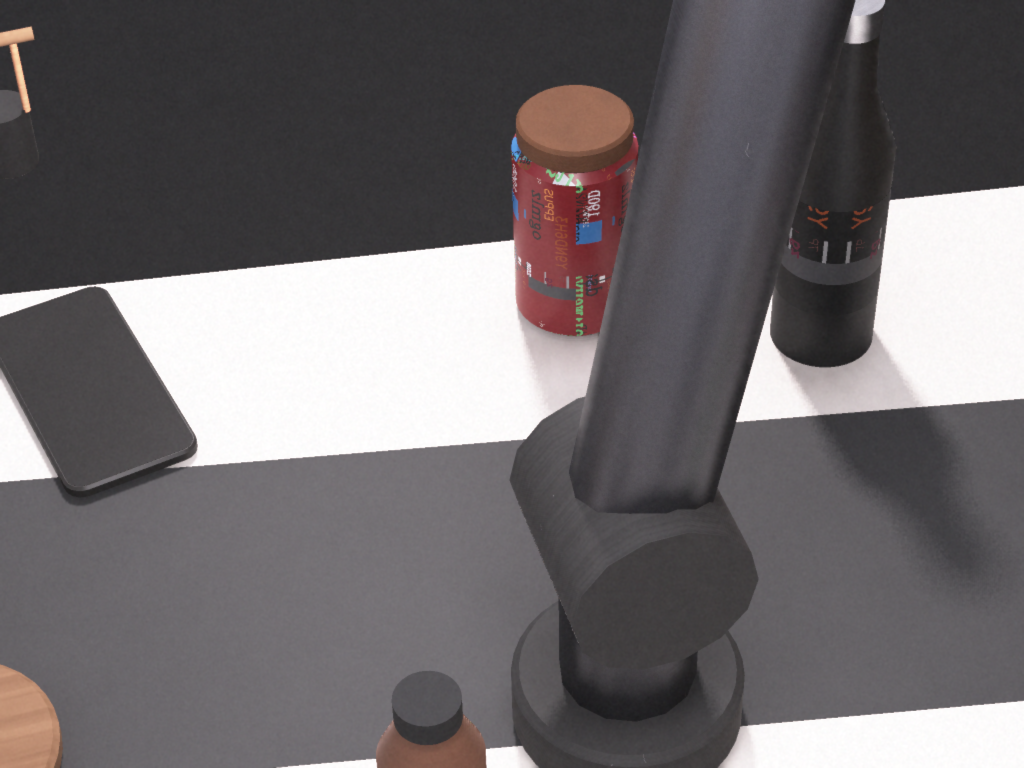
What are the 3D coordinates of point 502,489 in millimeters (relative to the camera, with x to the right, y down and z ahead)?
(-5, 58, 1197)

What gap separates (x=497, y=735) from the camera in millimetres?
1076

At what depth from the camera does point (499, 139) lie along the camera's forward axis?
110.46 inches

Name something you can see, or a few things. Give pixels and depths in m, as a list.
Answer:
- phone (91, 392): 1.247 m

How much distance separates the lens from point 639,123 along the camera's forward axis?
2.824 metres

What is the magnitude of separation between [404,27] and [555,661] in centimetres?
203.4

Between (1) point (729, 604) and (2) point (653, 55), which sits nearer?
(1) point (729, 604)

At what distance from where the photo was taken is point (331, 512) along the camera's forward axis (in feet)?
3.894

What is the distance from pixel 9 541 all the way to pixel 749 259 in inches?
19.77

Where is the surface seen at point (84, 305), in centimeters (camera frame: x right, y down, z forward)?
(-25.4, -4.7, 130.2)

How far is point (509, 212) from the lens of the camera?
8.851 ft

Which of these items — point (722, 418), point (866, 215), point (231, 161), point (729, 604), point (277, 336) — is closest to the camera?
point (722, 418)

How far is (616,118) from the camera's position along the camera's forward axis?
1212mm

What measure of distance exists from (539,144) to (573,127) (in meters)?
0.024

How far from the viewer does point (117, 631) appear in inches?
44.45

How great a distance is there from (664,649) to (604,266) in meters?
0.324

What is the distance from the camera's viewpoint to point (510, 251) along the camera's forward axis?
4.407 feet

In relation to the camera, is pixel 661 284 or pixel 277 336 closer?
pixel 661 284
